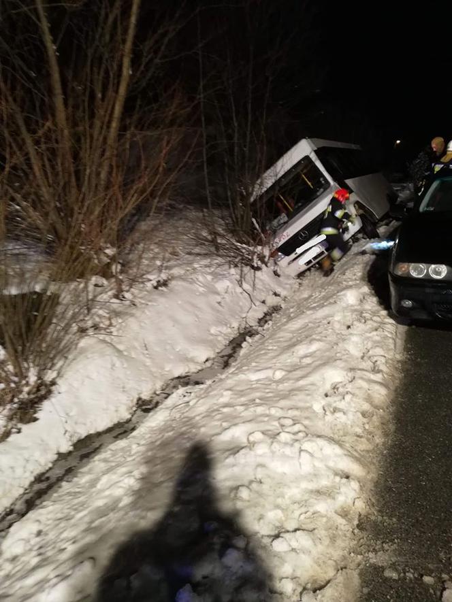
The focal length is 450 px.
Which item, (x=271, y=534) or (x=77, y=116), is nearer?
(x=271, y=534)

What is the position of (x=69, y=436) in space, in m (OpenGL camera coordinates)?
(-1.48, -1.28, -4.24)

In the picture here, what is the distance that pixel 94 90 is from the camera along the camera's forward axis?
604 centimetres

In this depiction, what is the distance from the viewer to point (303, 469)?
10.6 feet

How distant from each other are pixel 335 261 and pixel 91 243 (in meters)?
4.07

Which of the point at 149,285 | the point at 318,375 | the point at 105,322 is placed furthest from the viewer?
the point at 149,285

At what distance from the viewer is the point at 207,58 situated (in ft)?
35.2

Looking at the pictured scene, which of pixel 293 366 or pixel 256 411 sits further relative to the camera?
pixel 293 366

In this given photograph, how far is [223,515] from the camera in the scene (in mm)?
2945

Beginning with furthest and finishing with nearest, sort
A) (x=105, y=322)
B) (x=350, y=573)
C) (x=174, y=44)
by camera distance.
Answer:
(x=174, y=44) > (x=105, y=322) > (x=350, y=573)

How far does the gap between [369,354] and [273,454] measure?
1795 millimetres

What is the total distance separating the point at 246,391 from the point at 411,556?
203 centimetres

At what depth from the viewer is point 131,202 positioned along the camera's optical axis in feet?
18.6

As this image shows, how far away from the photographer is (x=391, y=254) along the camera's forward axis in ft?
16.3

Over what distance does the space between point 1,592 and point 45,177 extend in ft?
14.1

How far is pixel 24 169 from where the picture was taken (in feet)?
17.4

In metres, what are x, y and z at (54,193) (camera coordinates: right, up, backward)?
(-2.10, 1.31, -5.49)

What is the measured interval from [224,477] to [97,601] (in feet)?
3.58

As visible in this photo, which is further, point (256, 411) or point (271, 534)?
point (256, 411)

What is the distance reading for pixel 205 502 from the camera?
306 cm

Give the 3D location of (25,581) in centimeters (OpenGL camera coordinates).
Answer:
(-128, -179, -286)

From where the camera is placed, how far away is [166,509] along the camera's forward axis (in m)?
3.07

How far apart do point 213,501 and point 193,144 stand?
200 inches
